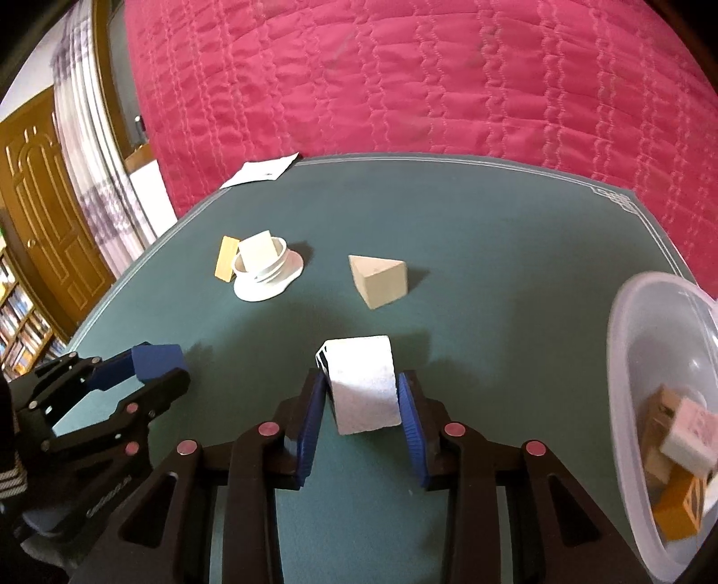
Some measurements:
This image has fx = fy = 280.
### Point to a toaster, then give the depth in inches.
This image doesn't seem to have a toaster in it.

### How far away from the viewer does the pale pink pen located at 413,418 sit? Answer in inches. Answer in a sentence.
The camera can't see the pale pink pen from here.

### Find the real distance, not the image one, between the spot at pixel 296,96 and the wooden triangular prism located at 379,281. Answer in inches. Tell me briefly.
Best guess: 18.1 inches.

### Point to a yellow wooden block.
225,257

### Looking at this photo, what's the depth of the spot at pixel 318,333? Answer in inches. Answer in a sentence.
The camera is 7.1 inches from the spot at pixel 318,333.

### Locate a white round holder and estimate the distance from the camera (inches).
269,274, 8.2 inches

